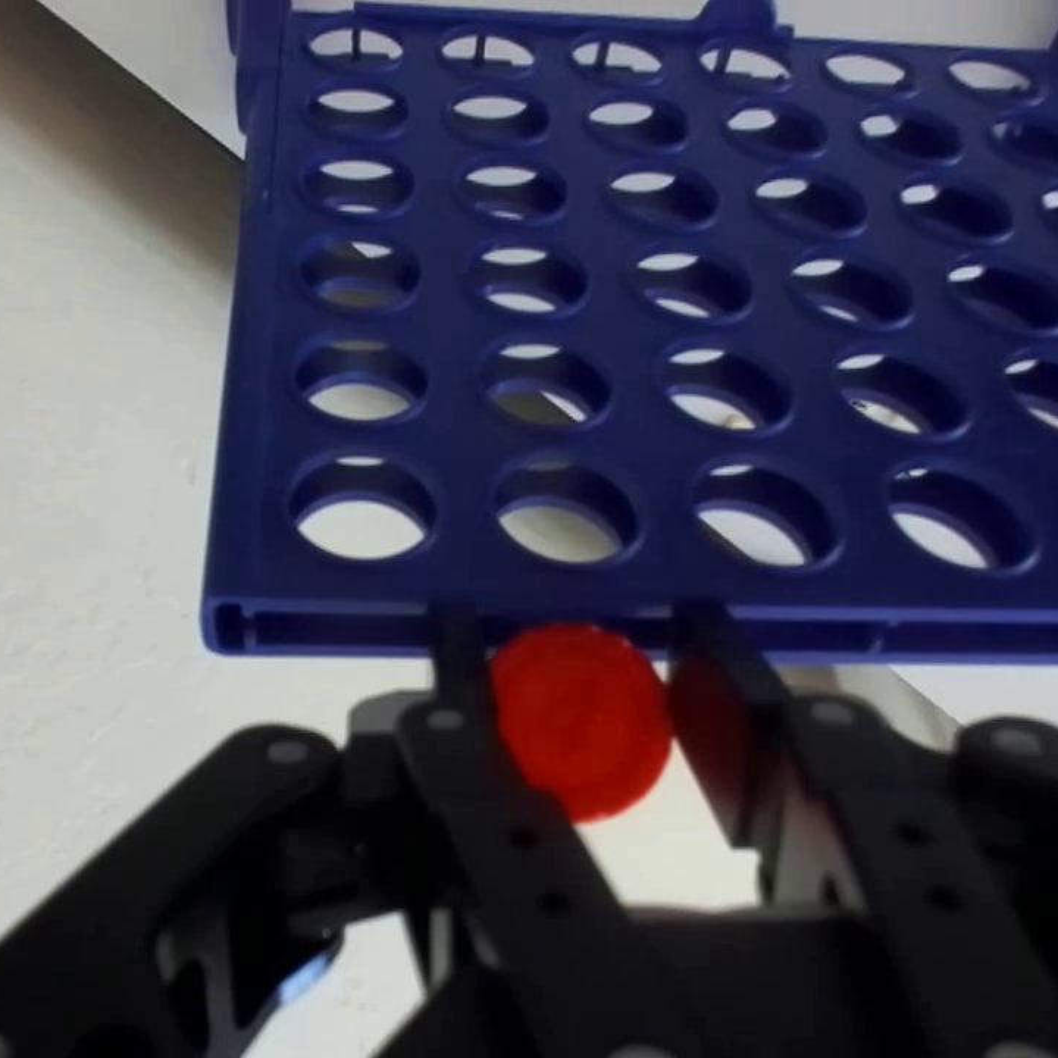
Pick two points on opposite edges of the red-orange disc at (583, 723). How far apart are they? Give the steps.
Physical size ≈ 3.0 cm
Endpoints: (567, 625), (599, 817)
Size in pixels = sqrt((599 - 567)^2 + (817 - 625)^2) = 195 px
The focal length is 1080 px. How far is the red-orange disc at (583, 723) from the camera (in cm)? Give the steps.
Distance = focal length * physical size / size in pixels = 1080 * 3.0 / 195 = 16.6 cm
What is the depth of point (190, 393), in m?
0.357
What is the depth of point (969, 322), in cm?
21.9
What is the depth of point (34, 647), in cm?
29.5
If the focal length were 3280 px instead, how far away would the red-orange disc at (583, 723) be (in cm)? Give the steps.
Distance = focal length * physical size / size in pixels = 3280 * 3.0 / 195 = 50.5 cm
